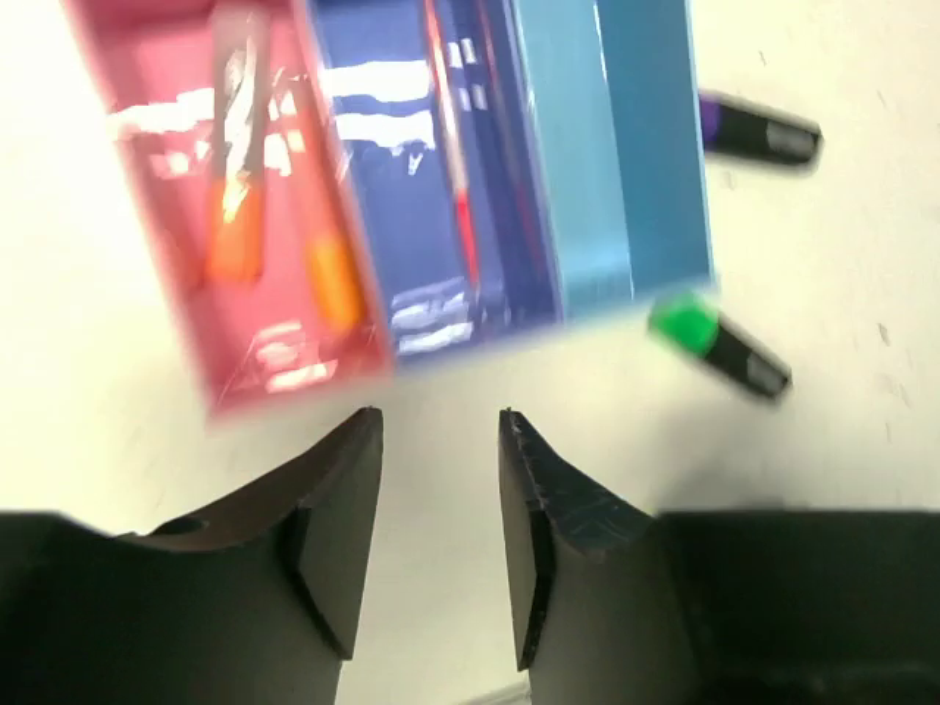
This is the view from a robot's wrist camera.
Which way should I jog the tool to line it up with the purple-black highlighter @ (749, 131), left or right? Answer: right
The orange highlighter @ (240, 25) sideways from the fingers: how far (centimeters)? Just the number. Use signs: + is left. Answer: 9.0
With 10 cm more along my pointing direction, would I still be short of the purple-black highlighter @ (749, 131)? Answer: yes
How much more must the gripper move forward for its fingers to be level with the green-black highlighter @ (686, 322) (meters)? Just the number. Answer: 0.144
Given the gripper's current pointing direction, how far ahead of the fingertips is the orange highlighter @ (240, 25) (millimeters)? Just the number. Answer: 184
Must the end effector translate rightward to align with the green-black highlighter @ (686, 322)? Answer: yes
